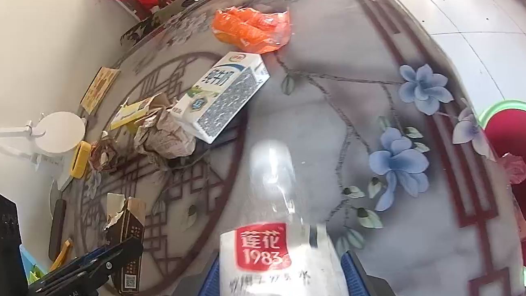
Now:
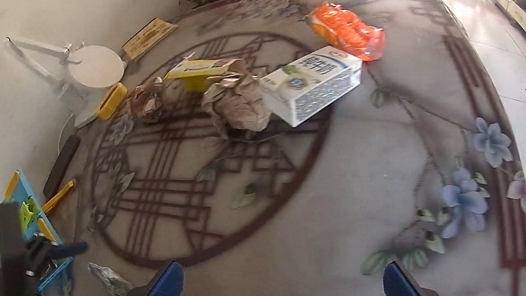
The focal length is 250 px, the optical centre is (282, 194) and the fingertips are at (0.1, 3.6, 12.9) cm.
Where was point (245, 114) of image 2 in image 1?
[171, 144]
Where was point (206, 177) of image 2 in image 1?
[159, 210]
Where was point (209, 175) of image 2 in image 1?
[161, 207]
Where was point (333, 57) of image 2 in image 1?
[232, 63]
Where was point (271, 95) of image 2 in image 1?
[183, 122]
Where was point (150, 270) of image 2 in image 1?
out of view
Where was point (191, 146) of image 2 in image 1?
[145, 184]
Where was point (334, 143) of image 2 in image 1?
[252, 146]
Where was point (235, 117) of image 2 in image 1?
[164, 150]
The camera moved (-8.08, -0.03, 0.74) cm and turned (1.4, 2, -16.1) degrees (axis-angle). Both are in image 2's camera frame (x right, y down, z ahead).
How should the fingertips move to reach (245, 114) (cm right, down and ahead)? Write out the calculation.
Match in image 1: (171, 144)
Lens distortion: too large to triangulate
Estimated depth ≈ 26.5 cm
Right of the camera ≈ -4.2 cm
Down from the camera ≈ -8.9 cm
From the fingertips = (right, down, depth) - fingertips = (-4.2, -8.9, 26.5) - (0.1, 3.6, 12.9) = (-4.3, -12.5, 13.6) cm
Would the fingertips close on that exact spot? no
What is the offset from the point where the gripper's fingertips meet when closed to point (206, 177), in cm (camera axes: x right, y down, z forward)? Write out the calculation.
Match in image 1: (159, 210)
Lens distortion: too large to triangulate
Estimated depth ≈ 28.1 cm
Right of the camera ≈ -8.9 cm
Down from the camera ≈ -1.9 cm
From the fingertips = (right, down, depth) - fingertips = (-8.9, -1.9, 28.1) - (0.1, 3.6, 12.9) = (-9.0, -5.5, 15.2) cm
Would the fingertips close on that exact spot? no
